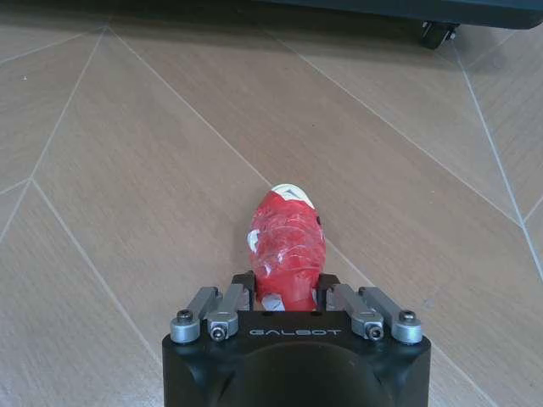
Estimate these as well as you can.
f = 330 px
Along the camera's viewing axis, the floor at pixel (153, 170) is 268 mm out.
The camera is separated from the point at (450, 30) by 365 mm.
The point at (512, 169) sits 308 mm from the camera.
